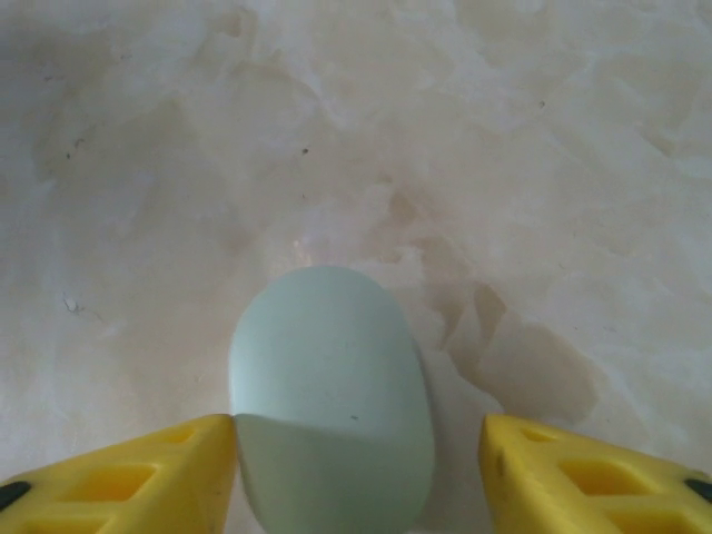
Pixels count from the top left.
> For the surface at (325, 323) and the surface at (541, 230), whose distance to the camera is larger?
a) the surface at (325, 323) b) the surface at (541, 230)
b
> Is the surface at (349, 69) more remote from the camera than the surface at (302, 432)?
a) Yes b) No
a
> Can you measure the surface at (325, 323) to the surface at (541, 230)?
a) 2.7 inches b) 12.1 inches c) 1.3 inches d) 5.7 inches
a
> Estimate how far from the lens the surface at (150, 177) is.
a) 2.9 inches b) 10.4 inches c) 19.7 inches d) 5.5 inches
d
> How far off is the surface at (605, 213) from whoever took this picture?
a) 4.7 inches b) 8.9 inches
a
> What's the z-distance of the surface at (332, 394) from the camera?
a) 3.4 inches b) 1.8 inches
a
